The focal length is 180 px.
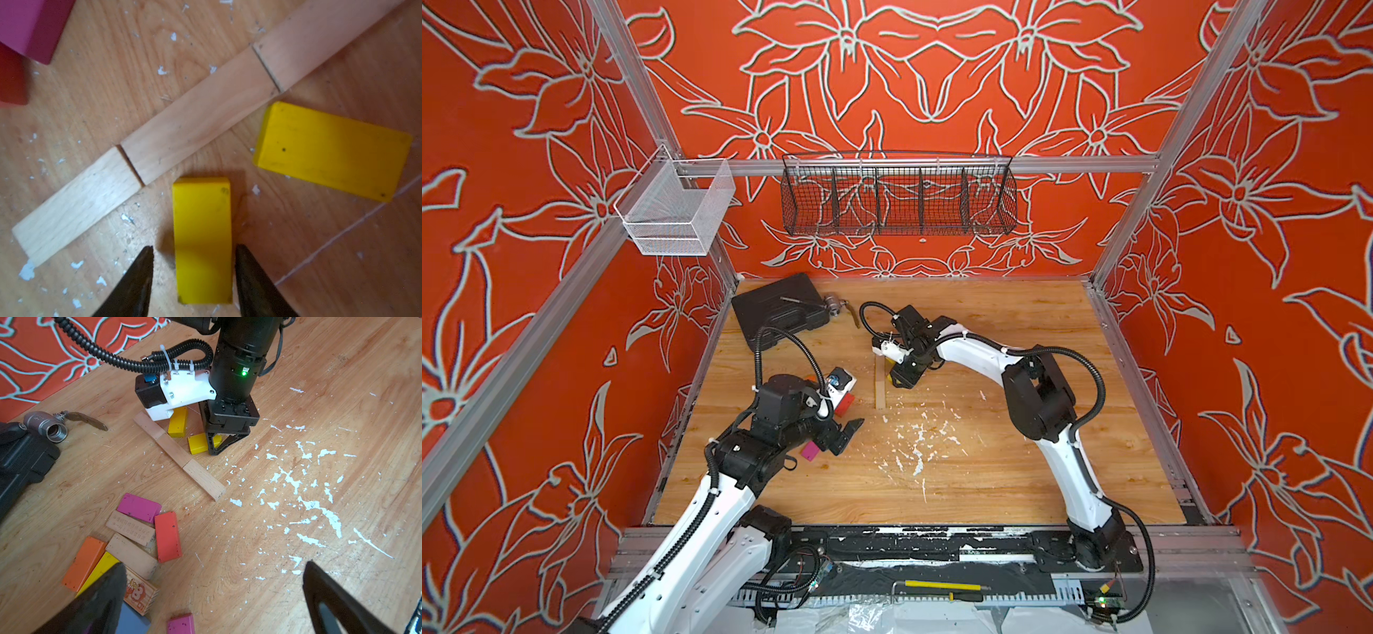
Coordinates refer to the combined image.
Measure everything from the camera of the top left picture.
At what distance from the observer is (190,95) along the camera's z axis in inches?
3.29

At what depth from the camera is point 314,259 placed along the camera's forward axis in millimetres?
103

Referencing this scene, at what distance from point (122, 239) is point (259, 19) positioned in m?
0.14

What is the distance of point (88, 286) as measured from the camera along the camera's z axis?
10.6 cm

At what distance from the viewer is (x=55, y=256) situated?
10.5 centimetres

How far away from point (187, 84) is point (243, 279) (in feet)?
0.31

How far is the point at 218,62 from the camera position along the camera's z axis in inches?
3.72

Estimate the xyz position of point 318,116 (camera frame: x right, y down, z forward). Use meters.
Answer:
(0.047, -0.017, 0.082)

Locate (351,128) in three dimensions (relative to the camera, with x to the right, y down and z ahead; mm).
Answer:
(60, -12, 83)

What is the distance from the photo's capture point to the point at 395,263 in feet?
0.34

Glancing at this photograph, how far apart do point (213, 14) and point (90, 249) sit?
0.478 feet

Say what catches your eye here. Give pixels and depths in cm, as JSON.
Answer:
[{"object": "magenta block", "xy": [21, 24], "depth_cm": 8.0}, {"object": "yellow block", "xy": [202, 232], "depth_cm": 8.7}, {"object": "wooden table", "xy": [357, 261], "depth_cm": 10.3}]

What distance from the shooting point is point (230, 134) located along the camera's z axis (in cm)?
9.8

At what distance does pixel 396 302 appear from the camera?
0.10 meters

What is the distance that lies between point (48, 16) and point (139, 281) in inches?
5.16
